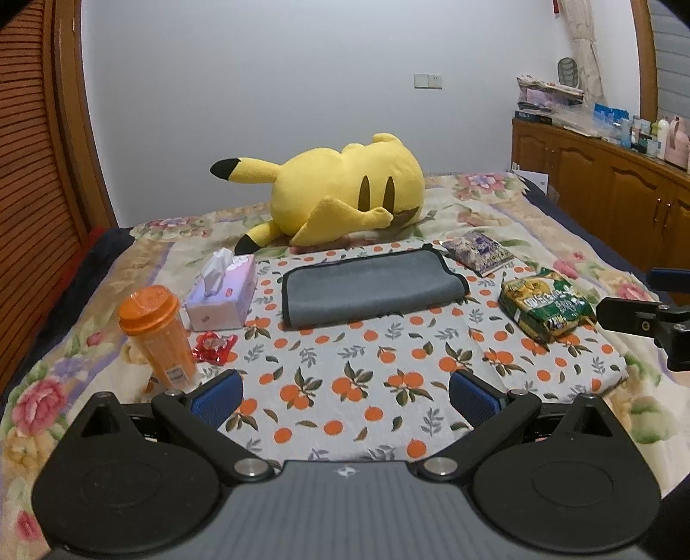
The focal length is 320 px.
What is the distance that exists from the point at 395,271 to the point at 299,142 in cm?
134.4

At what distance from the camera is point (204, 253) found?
791 mm

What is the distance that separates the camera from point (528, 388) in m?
0.348

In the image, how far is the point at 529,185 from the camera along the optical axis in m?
1.022

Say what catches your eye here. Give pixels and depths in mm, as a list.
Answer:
- bed (539, 233): 757 mm
- yellow plush toy (345, 194): 719 mm
- orange-print cloth (367, 388): 382 mm

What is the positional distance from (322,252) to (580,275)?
0.596m

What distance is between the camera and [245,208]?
1.034 meters

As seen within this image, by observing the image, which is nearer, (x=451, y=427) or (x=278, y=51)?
(x=451, y=427)

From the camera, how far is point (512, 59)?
1.394 m

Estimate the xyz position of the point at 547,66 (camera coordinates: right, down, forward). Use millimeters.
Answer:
(1332, -1553, 1401)

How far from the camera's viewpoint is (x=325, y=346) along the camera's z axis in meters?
0.447

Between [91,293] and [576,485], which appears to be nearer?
[576,485]

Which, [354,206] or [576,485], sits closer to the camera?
[576,485]

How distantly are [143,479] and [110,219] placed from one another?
209.2cm

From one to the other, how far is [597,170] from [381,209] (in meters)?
1.227

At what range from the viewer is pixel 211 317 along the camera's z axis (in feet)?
1.560

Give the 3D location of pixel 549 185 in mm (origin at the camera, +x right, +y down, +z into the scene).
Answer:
(1150, -646, 1489)

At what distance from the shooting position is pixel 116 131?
131.9cm
